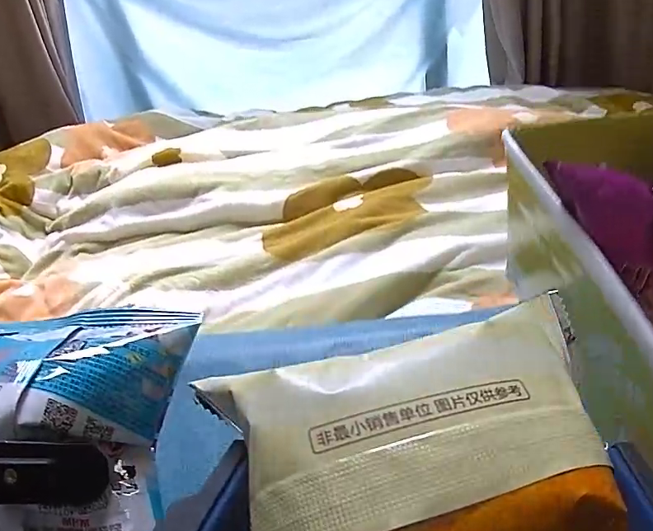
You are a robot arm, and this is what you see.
Which object lies further away from the lens, the spot at pixel x=21, y=433 or the spot at pixel x=342, y=299?
The spot at pixel x=342, y=299.
How far does the spot at pixel x=372, y=281 lie from the point of view of this shot?
About 24.6 in.
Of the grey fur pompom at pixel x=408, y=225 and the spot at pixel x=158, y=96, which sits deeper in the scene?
I can't answer that: there isn't a grey fur pompom in the photo.
At which pixel can you see the flowered quilt, and how far away, in inches?
x=265, y=199, 33.6 in
